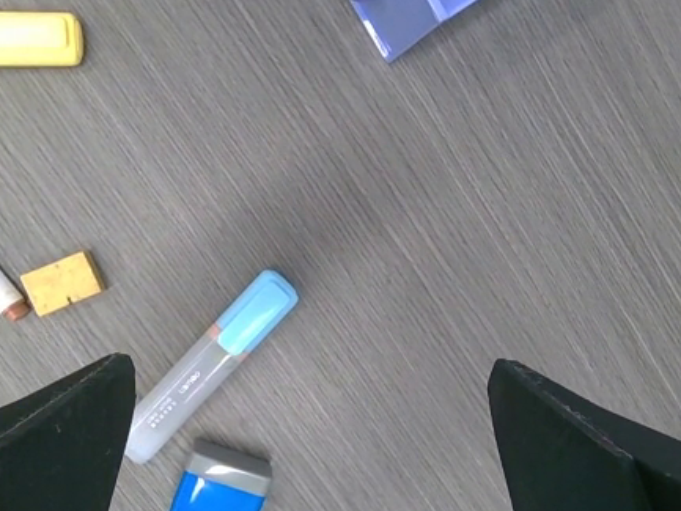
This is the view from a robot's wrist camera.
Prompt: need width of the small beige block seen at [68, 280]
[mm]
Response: Roughly 21 mm

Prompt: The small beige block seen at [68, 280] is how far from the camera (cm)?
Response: Roughly 29.3 cm

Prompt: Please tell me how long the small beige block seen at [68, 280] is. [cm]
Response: Roughly 3.3 cm

